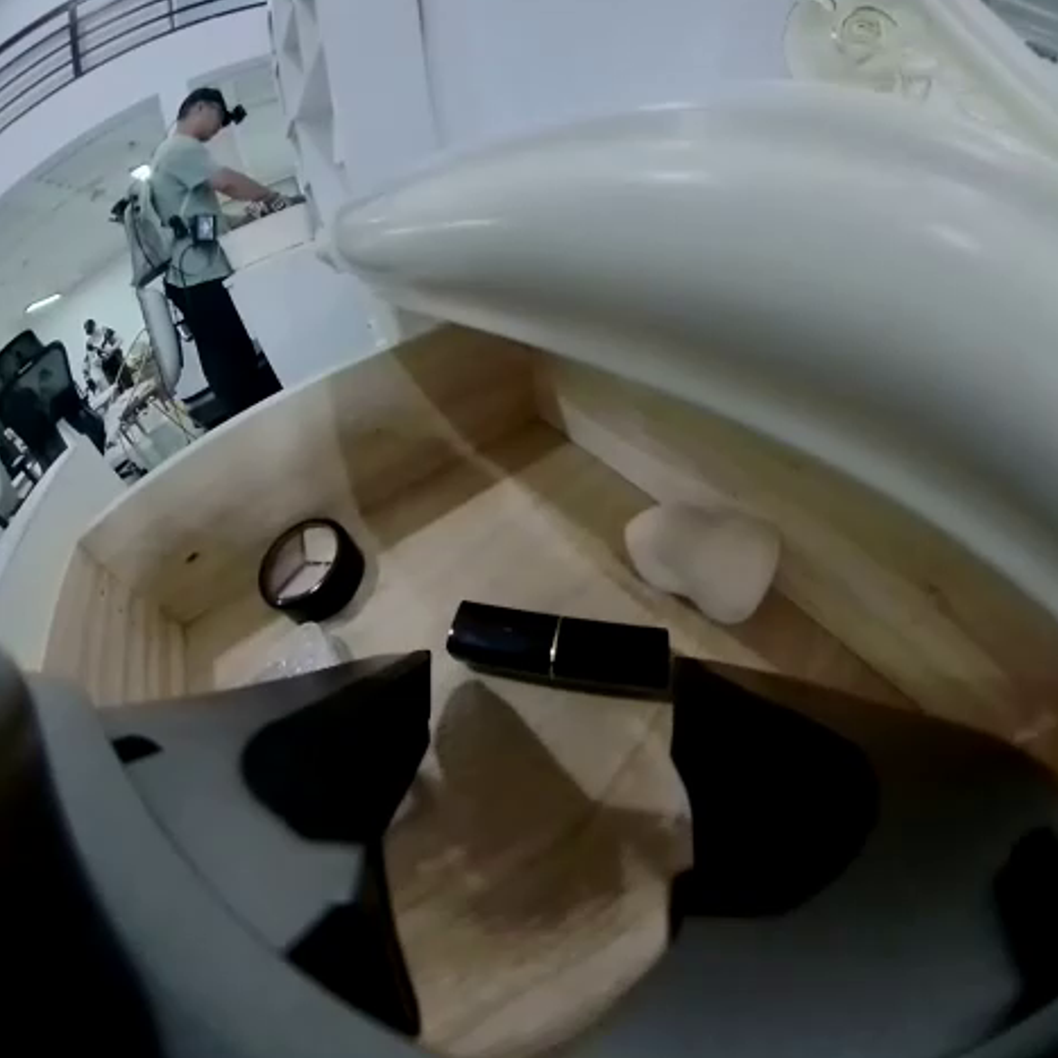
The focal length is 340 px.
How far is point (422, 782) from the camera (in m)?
0.092
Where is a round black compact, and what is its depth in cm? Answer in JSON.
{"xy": [306, 569], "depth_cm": 13.6}
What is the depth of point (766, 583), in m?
0.104
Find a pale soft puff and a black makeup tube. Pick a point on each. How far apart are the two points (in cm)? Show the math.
Pale soft puff: at (701, 560), depth ≈ 11.5 cm
Black makeup tube: at (558, 649), depth ≈ 11.0 cm
Offset in the image plane ≈ 5.8 cm
Depth offset = 11.5 - 11.0 = 0.5 cm
Total distance = √(offset in the image plane² + depth offset²) = √(5.8² + 0.5²) = 5.8 cm
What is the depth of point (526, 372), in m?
0.200
